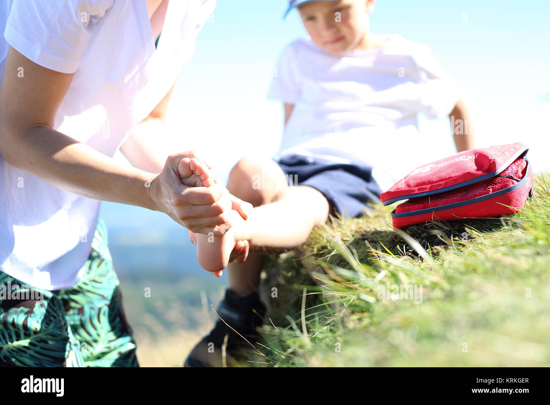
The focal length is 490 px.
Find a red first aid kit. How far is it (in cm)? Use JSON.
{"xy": [465, 186], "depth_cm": 65.3}
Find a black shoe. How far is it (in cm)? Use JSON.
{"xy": [235, 342], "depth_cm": 83.1}
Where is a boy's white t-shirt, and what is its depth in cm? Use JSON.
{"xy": [363, 103], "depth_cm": 101.8}
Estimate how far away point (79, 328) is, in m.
0.771
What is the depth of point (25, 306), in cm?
70.2
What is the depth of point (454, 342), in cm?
40.1
